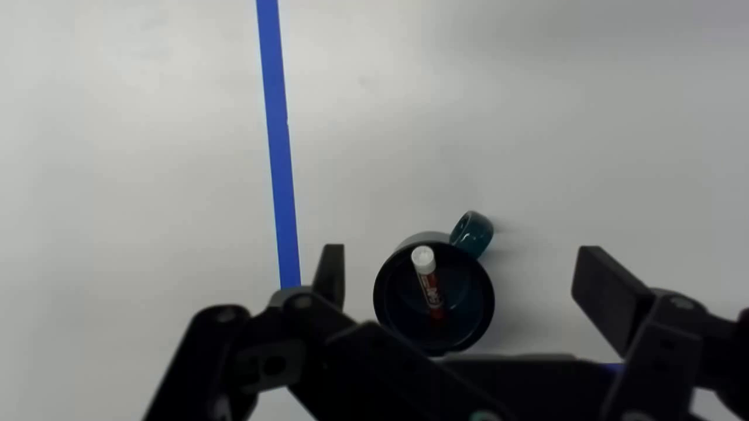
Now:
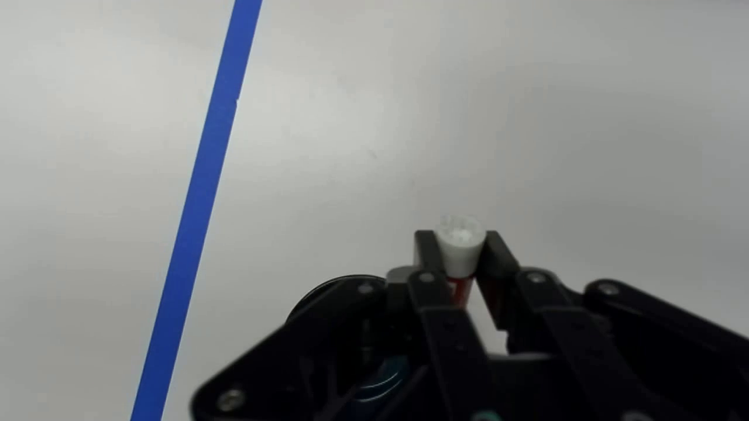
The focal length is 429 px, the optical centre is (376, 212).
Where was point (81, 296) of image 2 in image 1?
[226, 293]
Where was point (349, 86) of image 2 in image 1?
[369, 84]
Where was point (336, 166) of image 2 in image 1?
[377, 153]
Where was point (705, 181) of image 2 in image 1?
[703, 79]
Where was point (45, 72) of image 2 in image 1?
[142, 139]
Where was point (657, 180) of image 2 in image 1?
[656, 91]
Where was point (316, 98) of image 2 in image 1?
[346, 101]
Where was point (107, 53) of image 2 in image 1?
[179, 112]
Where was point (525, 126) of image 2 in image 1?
[526, 75]
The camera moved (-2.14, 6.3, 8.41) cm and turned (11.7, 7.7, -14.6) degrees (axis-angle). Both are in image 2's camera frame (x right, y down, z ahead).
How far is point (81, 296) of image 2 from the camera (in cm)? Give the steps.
Same point in image 1: (226, 293)
Lens distortion: small
With the camera's turn undone = (226, 293) rotated by (-11.7, -7.7, 14.6) degrees = (118, 342)
Disparity in y = 342 - 296 = 46 px
Pixels from centre = 342 - 212 = 130 px
Depth = (focal length * move down - pixels from centre * move ahead) / disparity = (429 * 6.3 - 130 * 8.41) / 46 = (2702.7 - 1093.3) / 46 = 1609.4 / 46 = 35.0 cm
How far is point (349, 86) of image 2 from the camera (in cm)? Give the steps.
Same point in image 1: (369, 84)
Lens distortion: small
With the camera's turn undone = (369, 84) rotated by (-11.7, -7.7, 14.6) degrees = (333, 169)
Disparity in y = 169 - 86 = 83 px
Pixels from centre = 169 - 212 = -43 px
Depth = (focal length * move down - pixels from centre * move ahead) / disparity = (429 * 6.3 - (-43) * 8.41) / 83 = (2702.7 - (-361.63)) / 83 = 3064.33 / 83 = 36.9 cm
